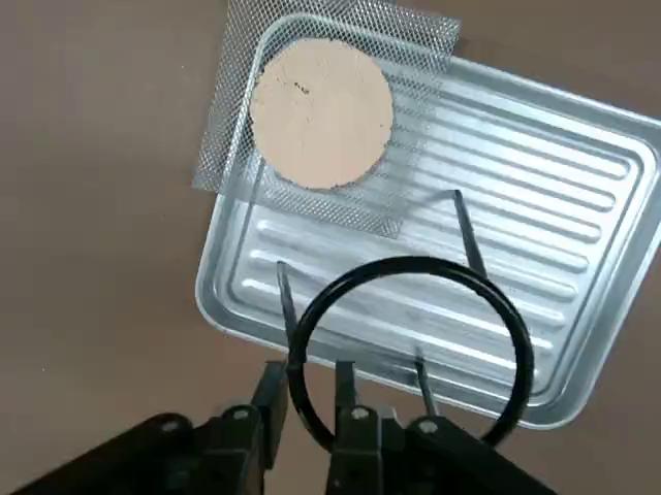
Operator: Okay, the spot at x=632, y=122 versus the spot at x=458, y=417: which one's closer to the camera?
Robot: the spot at x=632, y=122
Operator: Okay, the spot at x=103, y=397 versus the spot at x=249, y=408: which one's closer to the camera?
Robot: the spot at x=249, y=408
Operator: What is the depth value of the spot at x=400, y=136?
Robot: 24.1 centimetres
